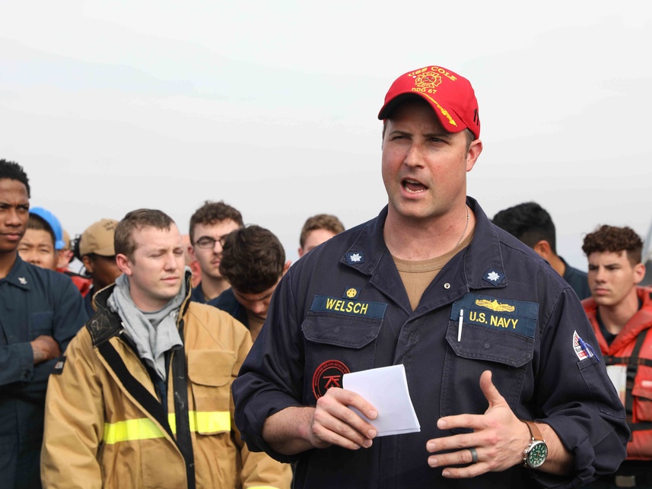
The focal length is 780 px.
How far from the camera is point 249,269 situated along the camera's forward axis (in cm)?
475

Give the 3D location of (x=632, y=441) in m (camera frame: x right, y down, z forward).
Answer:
(1.91, 1.23, 4.82)

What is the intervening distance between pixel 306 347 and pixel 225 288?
3.82 meters

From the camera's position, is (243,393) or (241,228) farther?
(241,228)

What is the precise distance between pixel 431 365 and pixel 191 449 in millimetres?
1832

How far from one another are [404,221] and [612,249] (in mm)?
2936

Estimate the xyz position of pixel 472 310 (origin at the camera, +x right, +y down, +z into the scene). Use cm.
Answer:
(48, 22, 254)

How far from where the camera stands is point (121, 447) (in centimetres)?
391

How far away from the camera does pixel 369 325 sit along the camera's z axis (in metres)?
2.59

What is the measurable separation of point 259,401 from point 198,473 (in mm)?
1381

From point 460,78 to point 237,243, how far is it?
2.51m

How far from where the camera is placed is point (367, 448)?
2.47 m

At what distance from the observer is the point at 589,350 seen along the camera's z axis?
2544 mm

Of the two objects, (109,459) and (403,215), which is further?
(109,459)

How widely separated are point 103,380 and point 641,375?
3.20 m

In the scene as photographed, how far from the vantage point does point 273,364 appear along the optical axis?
279 centimetres

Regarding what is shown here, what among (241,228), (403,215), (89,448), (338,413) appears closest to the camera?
(338,413)

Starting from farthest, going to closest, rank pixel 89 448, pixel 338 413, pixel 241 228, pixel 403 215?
pixel 241 228, pixel 89 448, pixel 403 215, pixel 338 413

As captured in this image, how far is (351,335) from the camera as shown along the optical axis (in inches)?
102

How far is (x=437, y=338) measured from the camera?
8.27 feet

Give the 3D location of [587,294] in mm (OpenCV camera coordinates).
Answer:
(2109, 405, 6252)

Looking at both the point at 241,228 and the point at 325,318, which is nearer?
the point at 325,318

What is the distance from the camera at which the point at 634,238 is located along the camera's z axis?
5268 mm
